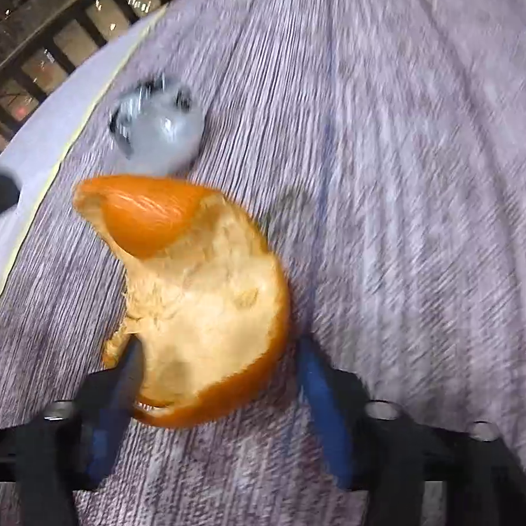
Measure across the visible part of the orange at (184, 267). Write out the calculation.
Actual size ≈ 7.8 cm
Endpoints: (168, 178), (213, 419)
Apparent size = √((213 − 168)² + (419 − 178)²) = 245 px
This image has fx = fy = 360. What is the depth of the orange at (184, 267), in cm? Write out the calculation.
Distance = focal length × actual size ÷ apparent size = 360 × 7.8 ÷ 245 = 11.5 cm
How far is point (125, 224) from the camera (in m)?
0.11
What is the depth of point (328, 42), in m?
0.22
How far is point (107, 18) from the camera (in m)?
1.00
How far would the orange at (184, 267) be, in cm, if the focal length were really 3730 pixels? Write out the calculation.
Distance = focal length × actual size ÷ apparent size = 3730 × 7.8 ÷ 245 = 118.8 cm
